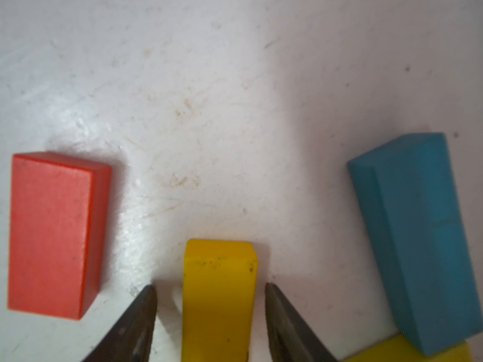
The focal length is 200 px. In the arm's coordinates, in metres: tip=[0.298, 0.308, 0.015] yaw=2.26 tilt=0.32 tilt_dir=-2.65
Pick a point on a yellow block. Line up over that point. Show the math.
Yellow block: at (221, 264)
Where the gripper would land: (216, 296)
Gap right in the image: about 0.001 m
Gap up in the image: about 0.021 m
Image right, in the arm's axes = (cos(yaw), sin(yaw)) = (cos(2.26), sin(2.26)) = (-0.636, 0.772)
Image up, in the arm's axes = (-sin(yaw), cos(yaw)) = (-0.772, -0.636)
Move = gap right * image right + gap up * image up = 0.001 * (-0.636, 0.772) + 0.021 * (-0.772, -0.636) = (-0.017, -0.013) m
Goal = tip + move = (0.298, 0.308) + (-0.017, -0.013) = (0.281, 0.295) m
Length of the move = sqrt((-0.017)^2 + (-0.013)^2) = 0.021 m
Lined up already (within 0.02 m)? 0.021 >= 0.02, so no
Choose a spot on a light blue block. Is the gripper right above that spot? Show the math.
Light blue block: at (402, 177)
Where the gripper would land: (216, 296)
Gap right in the image: about 0.071 m
Gap up in the image: about 0.054 m
Image right, in the arm's axes = (cos(yaw), sin(yaw)) = (cos(2.26), sin(2.26)) = (-0.636, 0.772)
Image up, in the arm's axes = (-sin(yaw), cos(yaw)) = (-0.772, -0.636)
Move = gap right * image right + gap up * image up = 0.071 * (-0.636, 0.772) + 0.054 * (-0.772, -0.636) = (-0.087, 0.020) m
Goal = tip + move = (0.298, 0.308) + (-0.087, 0.020) = (0.211, 0.328) m
Length of the move = sqrt((-0.087)^2 + 0.020^2) = 0.089 m
Lined up (within 0.02 m)? 0.089 >= 0.02, so no
